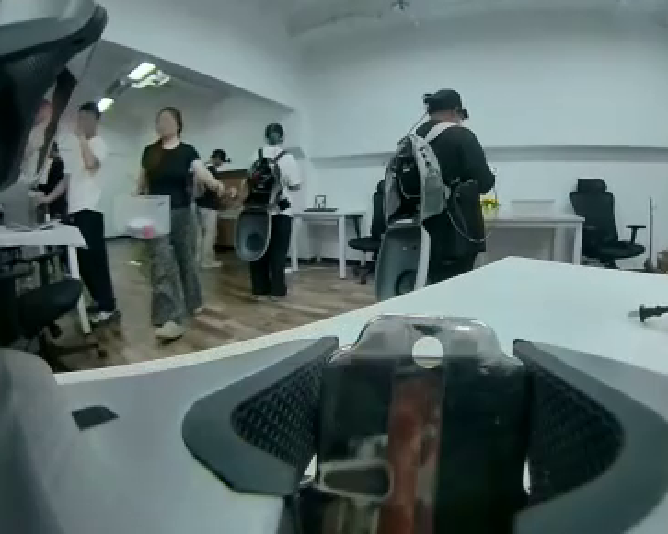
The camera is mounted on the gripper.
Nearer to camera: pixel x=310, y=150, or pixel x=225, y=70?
Pixel x=225, y=70
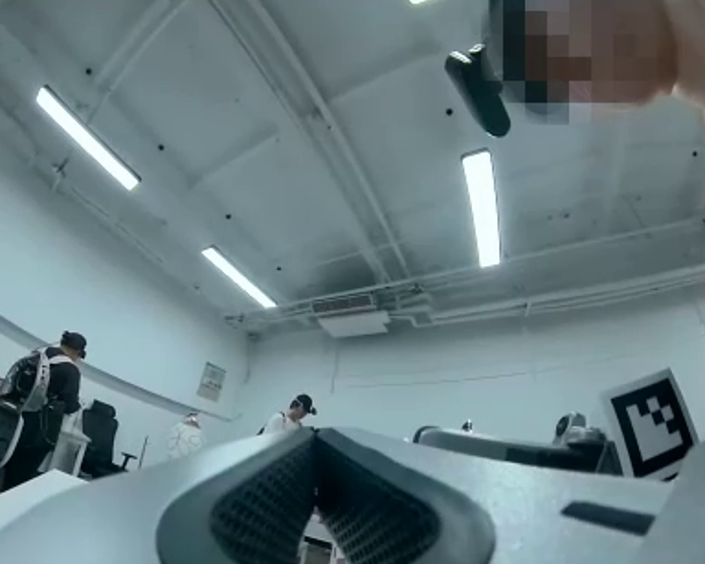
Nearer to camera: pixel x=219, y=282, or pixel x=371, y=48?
Pixel x=371, y=48
